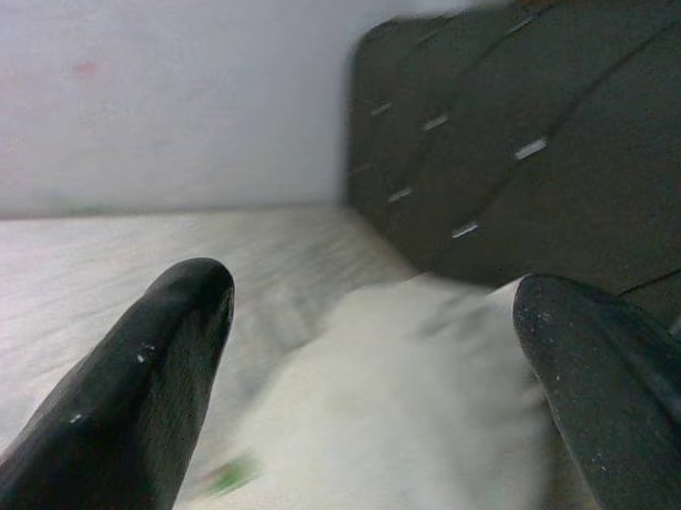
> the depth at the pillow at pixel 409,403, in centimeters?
42.2 cm.
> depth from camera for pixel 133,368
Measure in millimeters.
63 mm.
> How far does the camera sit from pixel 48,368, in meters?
0.690 m.
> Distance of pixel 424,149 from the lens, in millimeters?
928 mm.
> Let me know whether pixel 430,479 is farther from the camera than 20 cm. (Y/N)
Y.
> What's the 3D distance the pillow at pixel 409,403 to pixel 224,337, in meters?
0.357 m.
